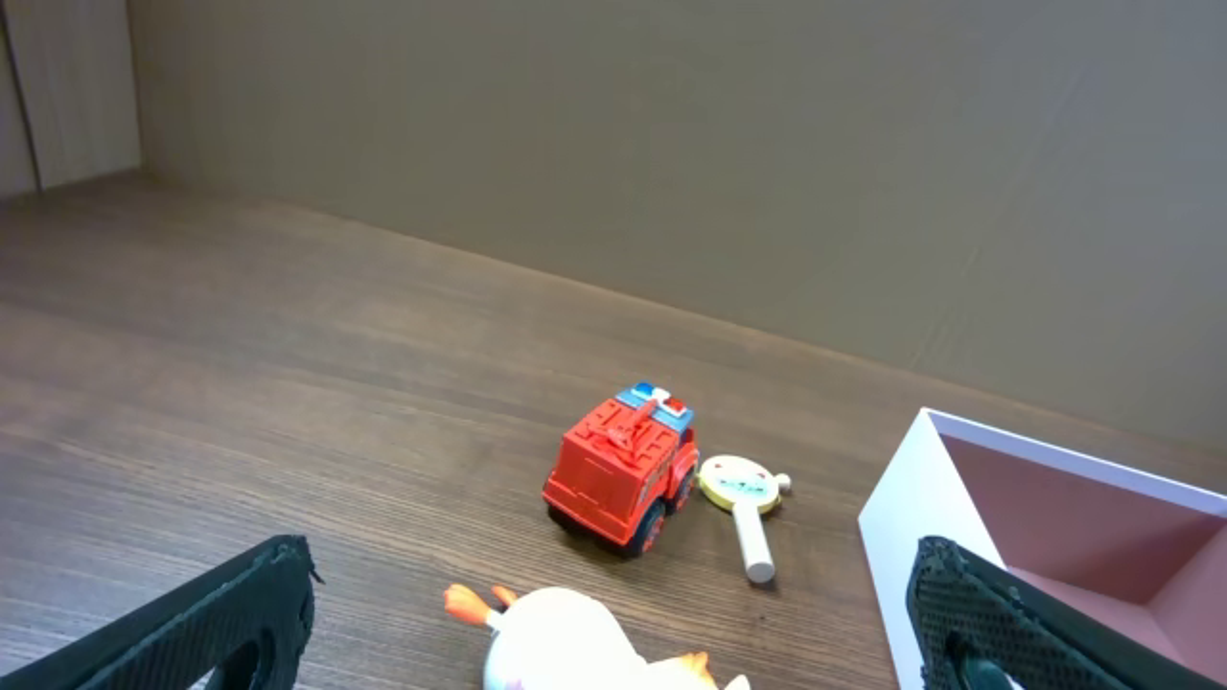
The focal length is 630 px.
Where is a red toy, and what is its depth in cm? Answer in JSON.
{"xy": [620, 480], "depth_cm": 29.8}
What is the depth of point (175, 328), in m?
0.41
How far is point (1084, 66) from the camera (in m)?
0.48
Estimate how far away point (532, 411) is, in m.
0.42
